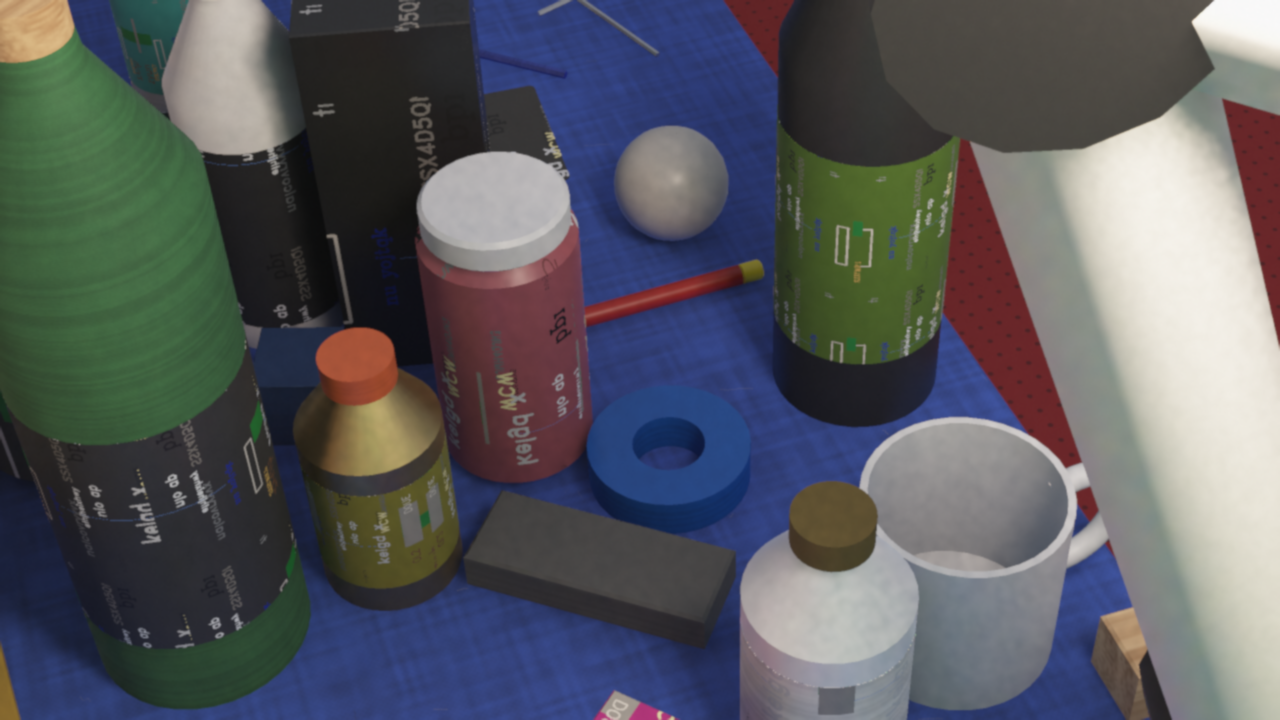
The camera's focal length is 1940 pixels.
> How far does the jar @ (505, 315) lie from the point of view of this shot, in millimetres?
Roughly 785 millimeters.
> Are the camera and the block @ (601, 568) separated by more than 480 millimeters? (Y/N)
Y
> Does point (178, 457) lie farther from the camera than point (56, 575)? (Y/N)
N
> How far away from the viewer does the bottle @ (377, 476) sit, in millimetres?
756 millimeters from the camera.
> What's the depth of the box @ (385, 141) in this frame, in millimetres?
Close to 825 millimeters.
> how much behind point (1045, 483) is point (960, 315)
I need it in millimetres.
Roughly 1231 millimeters.
